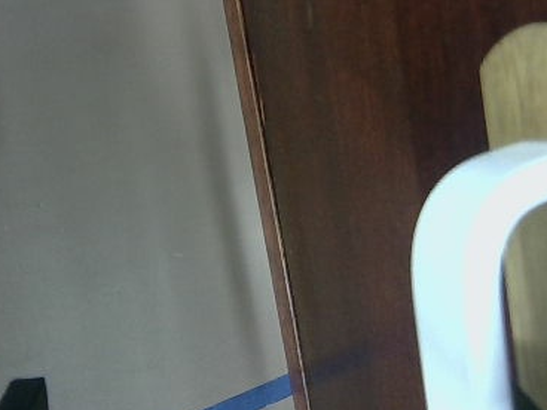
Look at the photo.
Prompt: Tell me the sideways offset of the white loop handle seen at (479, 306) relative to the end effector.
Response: 38mm to the right.

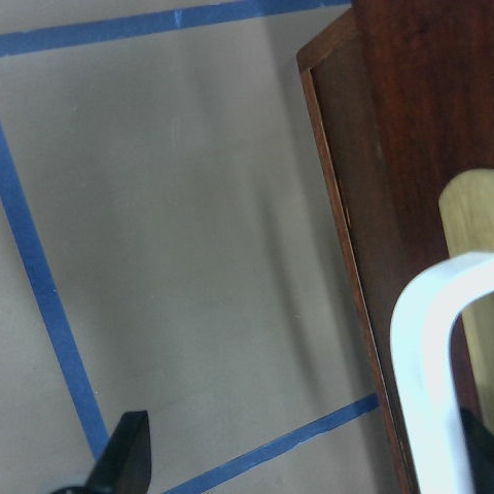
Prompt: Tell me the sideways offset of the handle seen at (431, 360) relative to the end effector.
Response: 34mm to the right.

